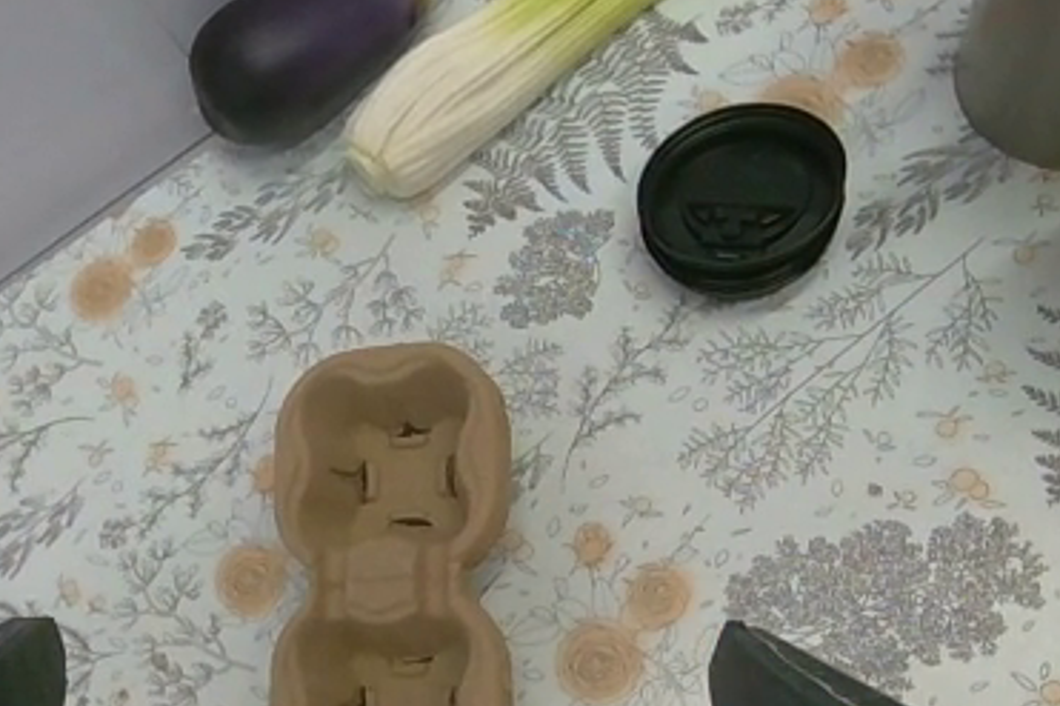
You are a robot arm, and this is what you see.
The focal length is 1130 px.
Operator: Is the black lid near (741, 195) more than 0.21 meters wide, edge to edge?
A) Yes
B) No
Robot: B
Operator: What's the depth of the black lid near (741, 195) in this frame?
A) 0.52 meters
B) 0.90 meters
Robot: A
Operator: Depth reading at the leek near (472, 75)?
A) 0.57 meters
B) 0.81 meters
Robot: A
